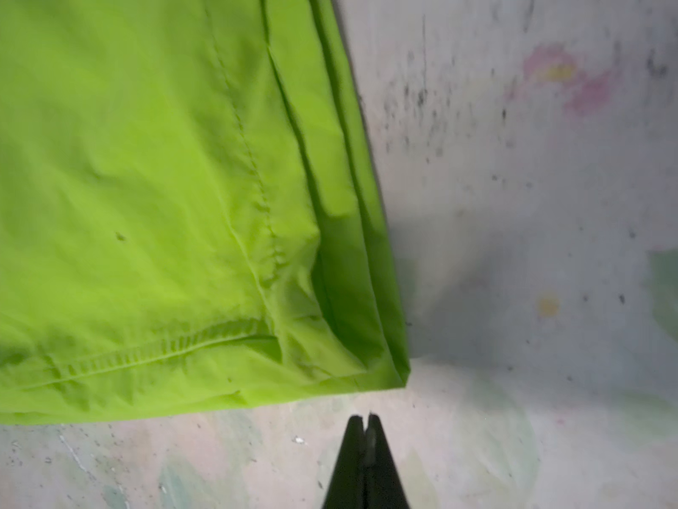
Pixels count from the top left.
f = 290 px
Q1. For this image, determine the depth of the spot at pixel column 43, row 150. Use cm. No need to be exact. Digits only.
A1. 15

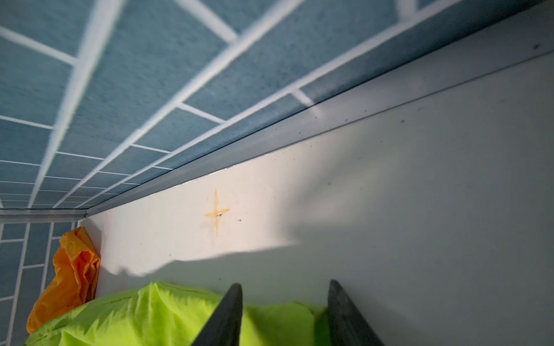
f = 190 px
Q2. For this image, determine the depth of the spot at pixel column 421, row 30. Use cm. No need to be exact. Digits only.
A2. 8

